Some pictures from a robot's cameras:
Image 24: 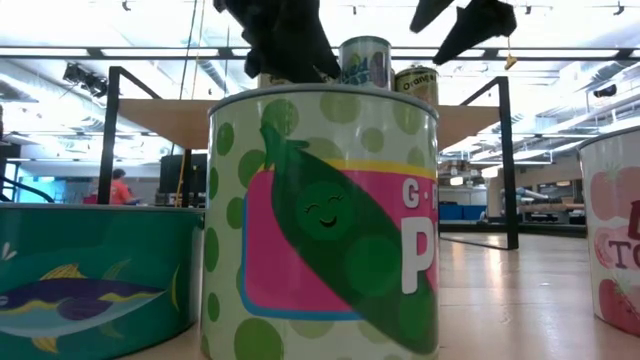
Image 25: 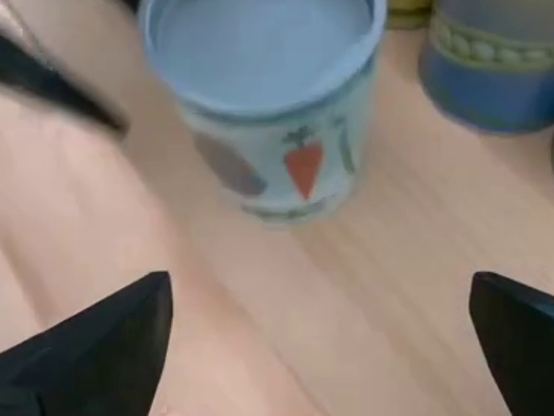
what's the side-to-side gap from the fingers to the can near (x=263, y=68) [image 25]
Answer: left by 0.016 m
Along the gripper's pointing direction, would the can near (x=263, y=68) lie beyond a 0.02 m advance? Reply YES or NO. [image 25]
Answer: YES
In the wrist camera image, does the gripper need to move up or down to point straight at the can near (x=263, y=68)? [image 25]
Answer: up
